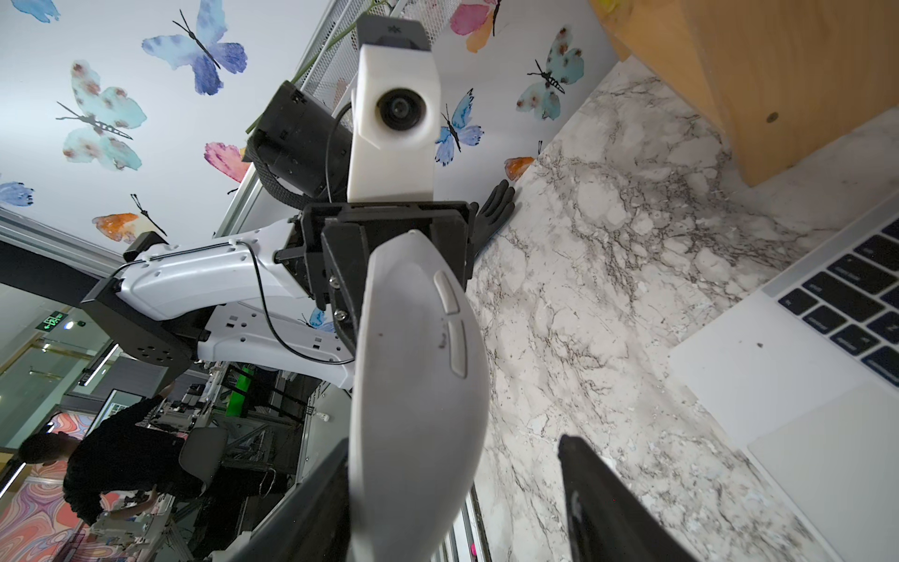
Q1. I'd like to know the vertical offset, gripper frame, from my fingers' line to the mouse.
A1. Roughly 1 in up.

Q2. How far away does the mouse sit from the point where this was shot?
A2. It's 3 in away.

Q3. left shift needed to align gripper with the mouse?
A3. yes

